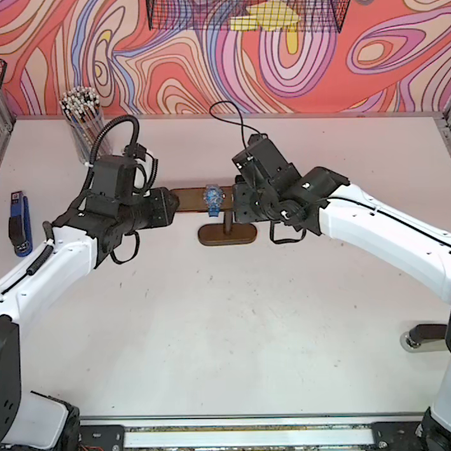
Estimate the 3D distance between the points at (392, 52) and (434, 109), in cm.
24.9
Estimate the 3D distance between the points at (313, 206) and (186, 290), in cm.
43.7
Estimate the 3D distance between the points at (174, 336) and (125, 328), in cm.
10.0
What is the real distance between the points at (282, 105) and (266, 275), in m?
0.489
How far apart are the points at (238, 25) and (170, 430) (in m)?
0.709
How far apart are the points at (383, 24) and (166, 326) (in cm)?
81.2
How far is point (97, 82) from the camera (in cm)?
118.4
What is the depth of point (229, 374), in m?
0.834
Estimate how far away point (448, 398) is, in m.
0.605
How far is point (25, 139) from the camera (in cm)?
121.3
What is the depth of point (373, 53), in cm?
112.8
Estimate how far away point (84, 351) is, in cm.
86.0
